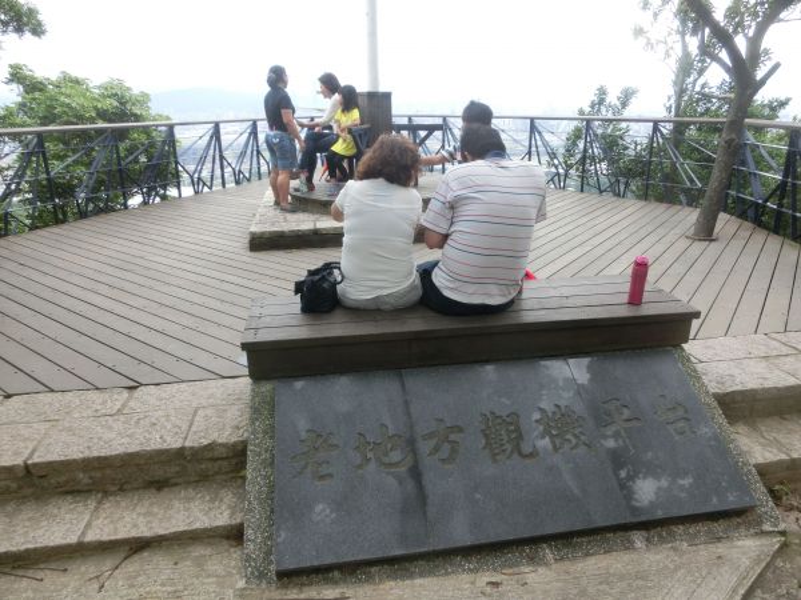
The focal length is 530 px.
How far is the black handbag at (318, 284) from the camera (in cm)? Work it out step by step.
Edges: (324, 262), (324, 313)
Physical span ≈ 21.5 cm
Span in pixels = 313 - 262 = 51 px
Distance from the camera = focal length × physical span / span in pixels = 530 × 21.5 / 51 = 223.4 cm
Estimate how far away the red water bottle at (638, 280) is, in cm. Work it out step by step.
Edges: (643, 255), (633, 305)
Physical span ≈ 22.5 cm
Span in pixels = √((643 - 633)² + (305 - 255)²) = 51 px
Distance from the camera = focal length × physical span / span in pixels = 530 × 22.5 / 51 = 233.8 cm
